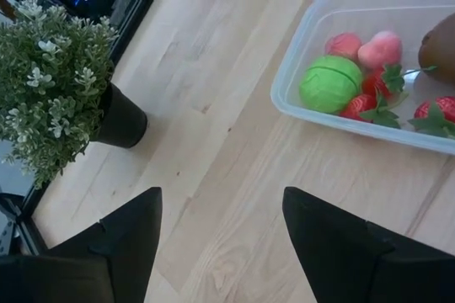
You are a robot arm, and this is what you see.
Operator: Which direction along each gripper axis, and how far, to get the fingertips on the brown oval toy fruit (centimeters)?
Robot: right 15.9, then up 6.1, then forward 10.5
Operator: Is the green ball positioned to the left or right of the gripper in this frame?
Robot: right
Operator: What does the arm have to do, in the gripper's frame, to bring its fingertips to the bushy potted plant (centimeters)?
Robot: left 17.0, then up 2.5, then forward 16.8
